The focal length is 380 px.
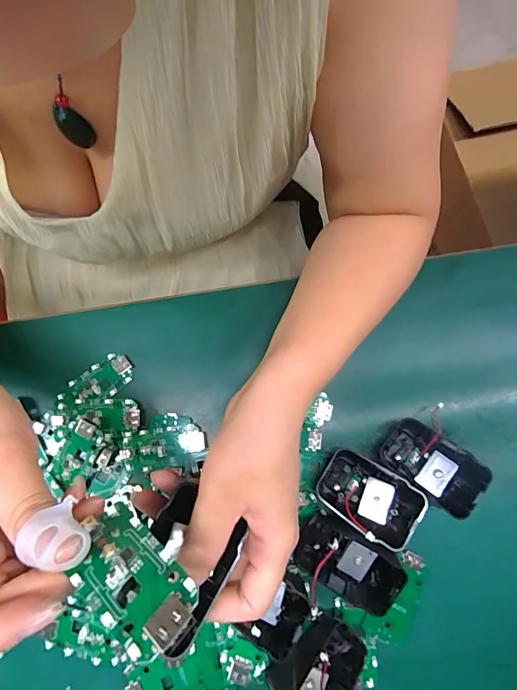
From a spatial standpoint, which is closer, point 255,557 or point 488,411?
point 255,557

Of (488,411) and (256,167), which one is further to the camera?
(488,411)

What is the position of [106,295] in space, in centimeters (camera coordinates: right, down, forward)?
(-14.5, -4.7, 36.2)

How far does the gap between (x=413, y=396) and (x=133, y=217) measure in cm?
25.3

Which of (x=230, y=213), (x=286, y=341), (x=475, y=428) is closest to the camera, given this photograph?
(x=286, y=341)

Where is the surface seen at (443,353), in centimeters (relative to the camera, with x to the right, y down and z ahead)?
(15.8, 0.7, 32.5)

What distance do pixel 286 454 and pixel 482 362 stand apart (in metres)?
0.22

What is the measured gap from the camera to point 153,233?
263mm

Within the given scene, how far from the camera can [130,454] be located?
0.976ft

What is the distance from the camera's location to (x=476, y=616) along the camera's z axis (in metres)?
0.29

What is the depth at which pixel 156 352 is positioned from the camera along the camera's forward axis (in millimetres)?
319

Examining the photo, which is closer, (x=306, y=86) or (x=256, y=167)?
(x=306, y=86)

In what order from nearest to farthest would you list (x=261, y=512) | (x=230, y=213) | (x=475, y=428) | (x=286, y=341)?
(x=261, y=512) < (x=286, y=341) < (x=230, y=213) < (x=475, y=428)

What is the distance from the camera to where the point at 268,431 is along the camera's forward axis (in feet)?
0.63

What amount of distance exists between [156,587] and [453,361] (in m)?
0.28

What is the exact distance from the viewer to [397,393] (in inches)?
12.48

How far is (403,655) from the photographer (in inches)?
10.92

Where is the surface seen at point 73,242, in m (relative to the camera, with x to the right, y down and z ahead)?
(-0.122, -0.067, 0.250)

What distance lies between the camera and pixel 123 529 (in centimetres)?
16.0

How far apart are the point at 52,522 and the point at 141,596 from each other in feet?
0.15

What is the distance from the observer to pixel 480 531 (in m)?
0.30

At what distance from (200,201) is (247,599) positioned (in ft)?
0.74

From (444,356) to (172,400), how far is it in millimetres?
232
